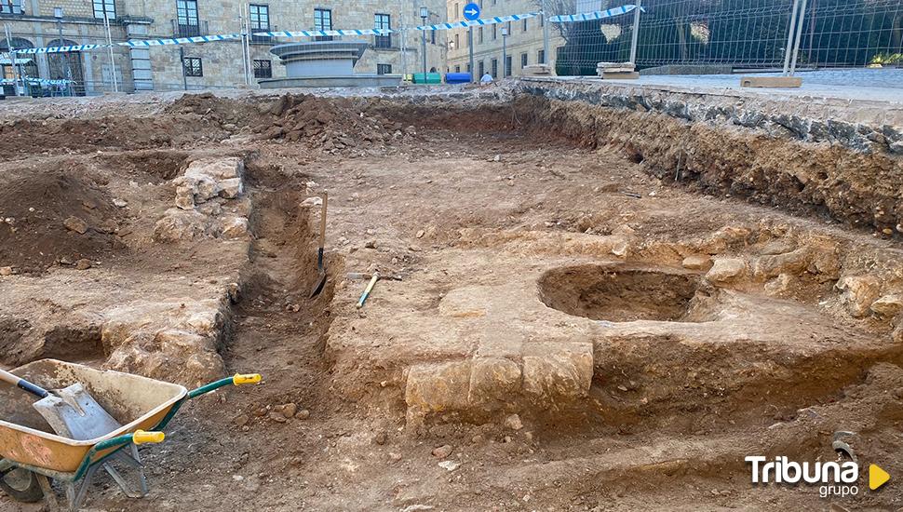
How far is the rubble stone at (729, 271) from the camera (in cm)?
561.3
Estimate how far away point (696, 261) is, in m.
5.984
